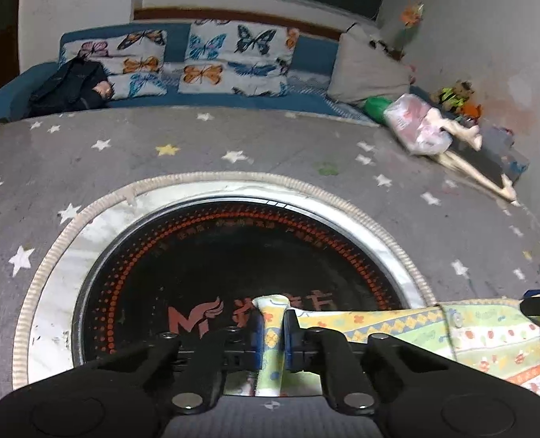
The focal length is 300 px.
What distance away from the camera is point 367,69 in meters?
1.618

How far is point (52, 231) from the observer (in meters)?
0.192

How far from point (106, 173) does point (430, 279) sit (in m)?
0.322

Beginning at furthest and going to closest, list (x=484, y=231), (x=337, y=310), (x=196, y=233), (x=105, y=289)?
(x=484, y=231) → (x=196, y=233) → (x=337, y=310) → (x=105, y=289)

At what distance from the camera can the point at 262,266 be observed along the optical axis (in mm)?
214

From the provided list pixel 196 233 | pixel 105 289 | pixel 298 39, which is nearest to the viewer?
pixel 105 289

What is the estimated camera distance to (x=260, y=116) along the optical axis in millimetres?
420

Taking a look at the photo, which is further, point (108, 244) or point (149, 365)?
point (108, 244)

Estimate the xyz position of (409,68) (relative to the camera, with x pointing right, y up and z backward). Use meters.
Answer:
(1.027, 1.153, -1.820)

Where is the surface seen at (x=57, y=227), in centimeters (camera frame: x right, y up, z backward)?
(-17.4, -0.3, -19.5)

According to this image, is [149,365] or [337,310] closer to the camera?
[149,365]

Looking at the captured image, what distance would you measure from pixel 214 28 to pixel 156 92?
486 millimetres

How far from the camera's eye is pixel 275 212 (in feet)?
0.859

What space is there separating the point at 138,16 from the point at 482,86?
7.291 feet

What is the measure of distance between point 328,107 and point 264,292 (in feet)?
5.099

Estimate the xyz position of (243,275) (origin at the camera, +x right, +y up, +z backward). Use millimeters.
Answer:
(-19, -40, -204)

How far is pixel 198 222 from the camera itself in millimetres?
235

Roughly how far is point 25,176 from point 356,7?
289.4cm

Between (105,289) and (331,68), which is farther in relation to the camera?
(331,68)

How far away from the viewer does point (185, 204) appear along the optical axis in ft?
0.816

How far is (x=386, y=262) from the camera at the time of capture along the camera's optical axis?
0.789 feet

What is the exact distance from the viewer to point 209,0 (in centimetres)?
171.8

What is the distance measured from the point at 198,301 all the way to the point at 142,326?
0.041 metres
